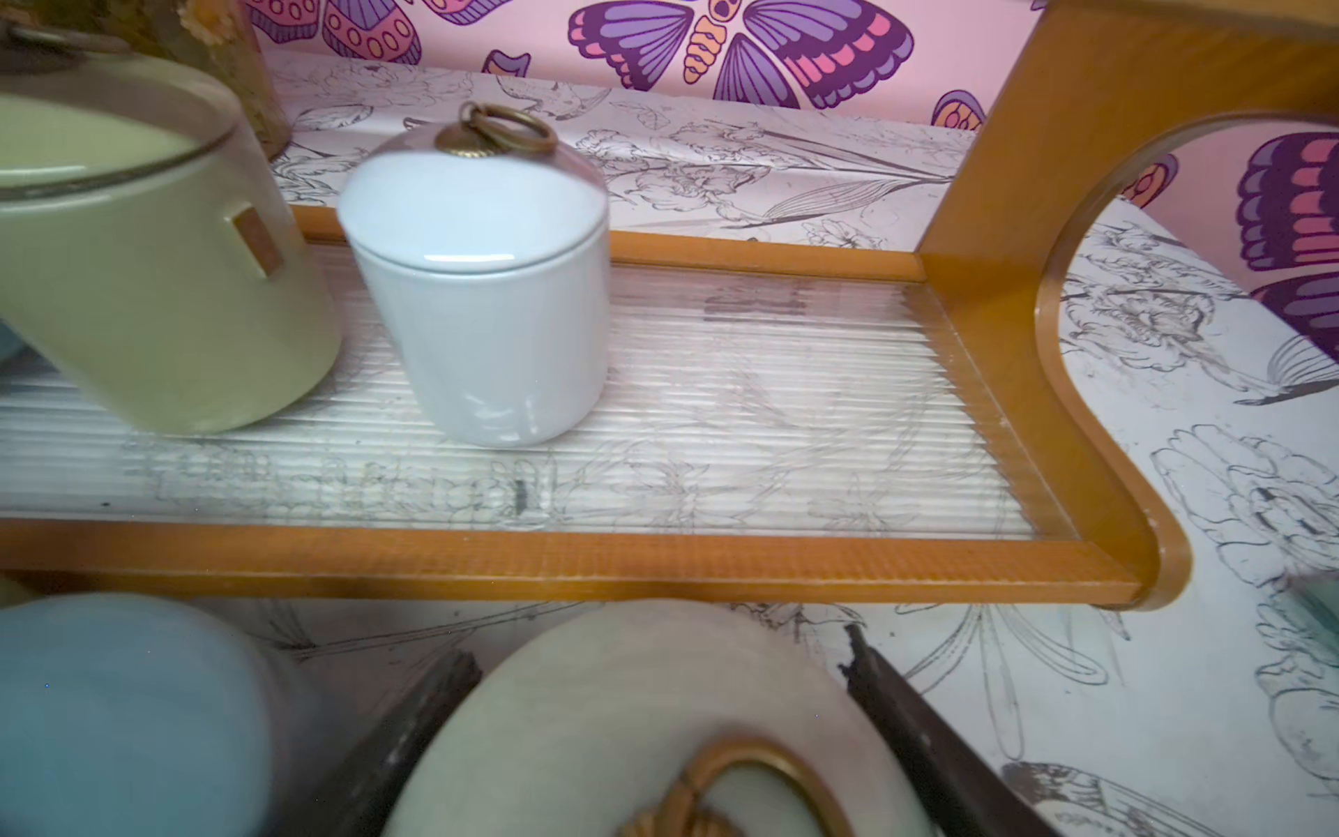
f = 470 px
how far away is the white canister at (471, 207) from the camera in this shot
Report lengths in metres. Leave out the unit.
0.121

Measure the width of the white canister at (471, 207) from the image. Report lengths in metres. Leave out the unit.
0.069

